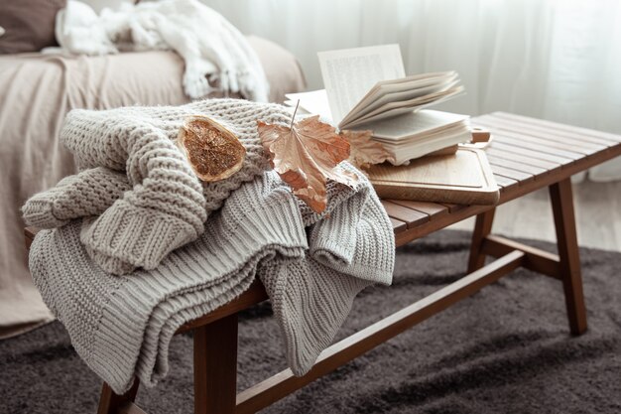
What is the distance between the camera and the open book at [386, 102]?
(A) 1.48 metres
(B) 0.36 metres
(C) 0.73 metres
A
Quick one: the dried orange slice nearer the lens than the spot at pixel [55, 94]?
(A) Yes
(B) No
A
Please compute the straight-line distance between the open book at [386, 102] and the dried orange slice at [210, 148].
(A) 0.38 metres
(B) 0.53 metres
A
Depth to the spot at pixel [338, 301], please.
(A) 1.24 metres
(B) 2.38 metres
A
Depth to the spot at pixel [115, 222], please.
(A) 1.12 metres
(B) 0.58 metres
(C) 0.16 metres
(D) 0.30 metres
A
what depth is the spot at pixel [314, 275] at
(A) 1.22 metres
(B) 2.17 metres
A
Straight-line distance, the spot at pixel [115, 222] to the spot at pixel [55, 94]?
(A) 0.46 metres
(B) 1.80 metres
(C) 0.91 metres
C
